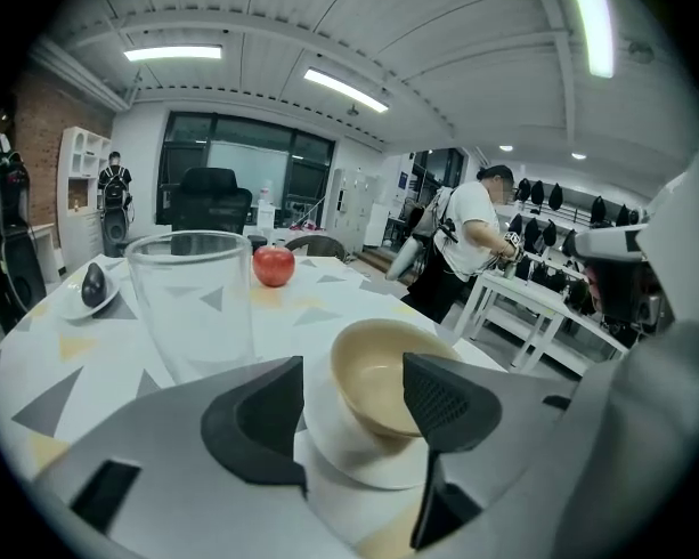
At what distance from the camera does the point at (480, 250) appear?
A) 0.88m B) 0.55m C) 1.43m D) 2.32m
A) 0.88m
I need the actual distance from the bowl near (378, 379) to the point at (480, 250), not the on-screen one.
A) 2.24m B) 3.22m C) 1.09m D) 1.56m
C) 1.09m
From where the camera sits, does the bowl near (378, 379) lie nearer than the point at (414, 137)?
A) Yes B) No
A) Yes
